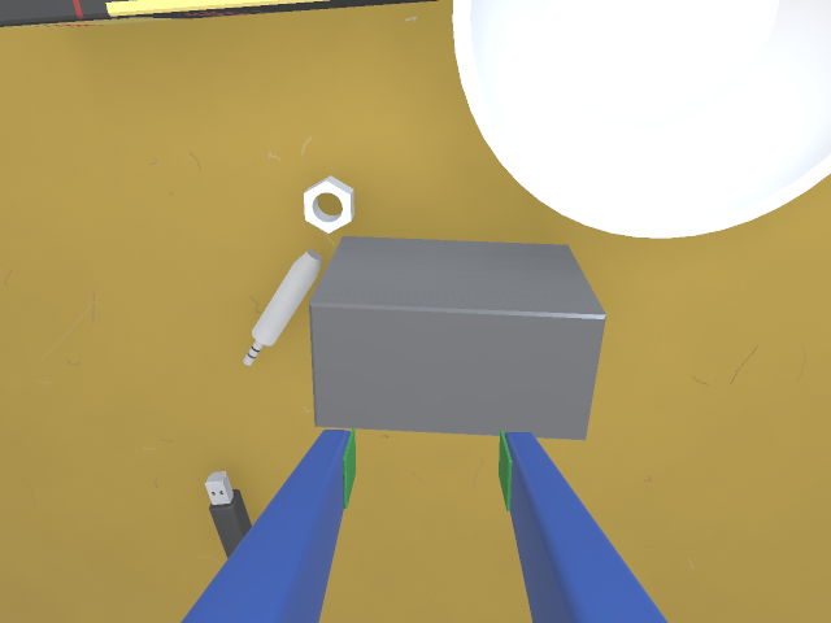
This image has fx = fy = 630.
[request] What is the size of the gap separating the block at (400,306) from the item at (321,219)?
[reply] about 0.5 cm
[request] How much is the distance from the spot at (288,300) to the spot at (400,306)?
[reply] about 7.2 cm
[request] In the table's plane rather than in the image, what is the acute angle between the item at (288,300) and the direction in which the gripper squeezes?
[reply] about 56°
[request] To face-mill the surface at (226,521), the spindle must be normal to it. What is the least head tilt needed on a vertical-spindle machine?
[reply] about 2°
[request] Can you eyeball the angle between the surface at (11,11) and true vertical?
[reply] about 90°
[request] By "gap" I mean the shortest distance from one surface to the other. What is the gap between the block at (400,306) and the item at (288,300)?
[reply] about 0.7 cm
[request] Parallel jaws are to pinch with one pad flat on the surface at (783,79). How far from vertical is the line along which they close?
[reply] about 40°
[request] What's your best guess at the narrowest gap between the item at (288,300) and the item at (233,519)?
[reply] about 5.6 cm
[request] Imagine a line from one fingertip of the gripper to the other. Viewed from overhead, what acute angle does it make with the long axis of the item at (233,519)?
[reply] about 81°
